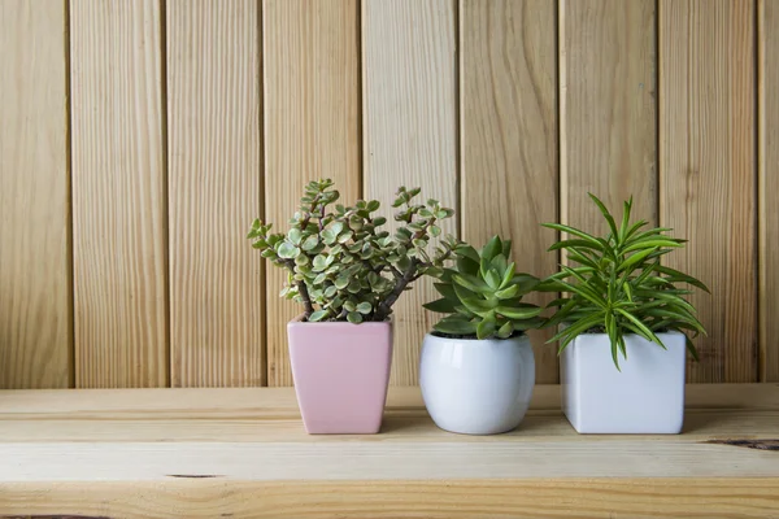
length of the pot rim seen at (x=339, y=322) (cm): 8.1
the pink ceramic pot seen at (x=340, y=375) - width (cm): 8.3
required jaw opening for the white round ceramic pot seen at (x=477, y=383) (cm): 8.4
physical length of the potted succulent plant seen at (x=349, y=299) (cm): 17.5
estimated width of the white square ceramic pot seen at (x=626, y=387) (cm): 9.1
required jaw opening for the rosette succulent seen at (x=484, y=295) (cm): 8.2
